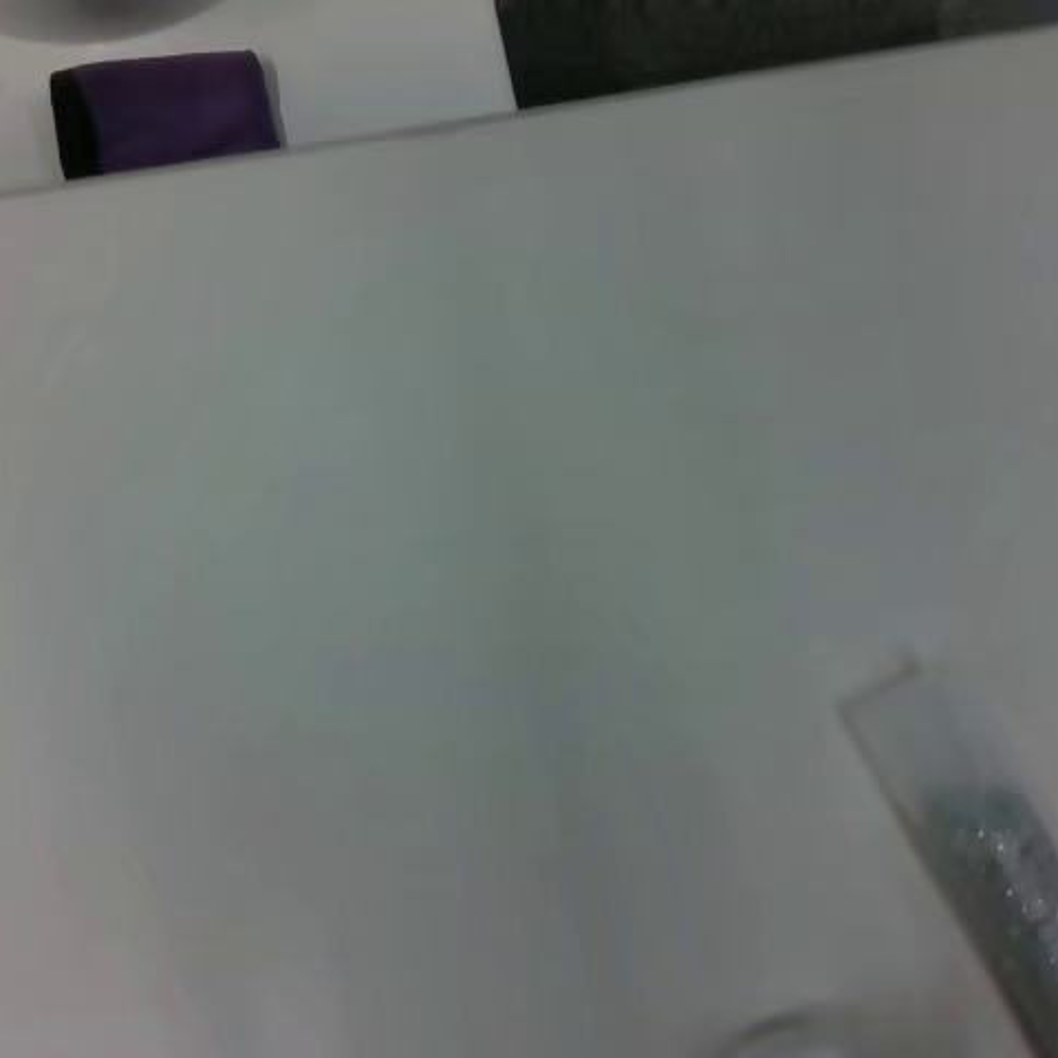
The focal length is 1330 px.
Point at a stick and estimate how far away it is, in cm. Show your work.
Pixel: (1019, 882)
Endpoints: (952, 907), (1057, 847)
Size in the image = √((1057 − 952)² + (907 − 847)²) = 121 px
True size ≈ 1.6 cm
Distance from the camera = focal length × true size / size in the image = 1330 × 1.6 / 121 = 17.6 cm
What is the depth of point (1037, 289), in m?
0.194
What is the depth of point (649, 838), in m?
0.180
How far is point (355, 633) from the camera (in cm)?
17.2
